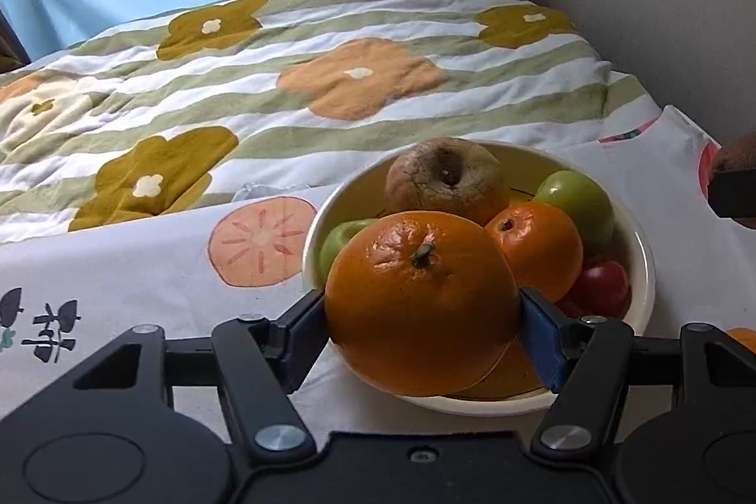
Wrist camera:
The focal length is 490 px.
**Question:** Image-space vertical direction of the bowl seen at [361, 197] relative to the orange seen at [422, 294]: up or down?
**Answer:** up

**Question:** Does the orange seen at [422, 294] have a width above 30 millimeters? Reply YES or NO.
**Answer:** YES

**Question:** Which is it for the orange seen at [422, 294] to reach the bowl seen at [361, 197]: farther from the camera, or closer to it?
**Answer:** farther

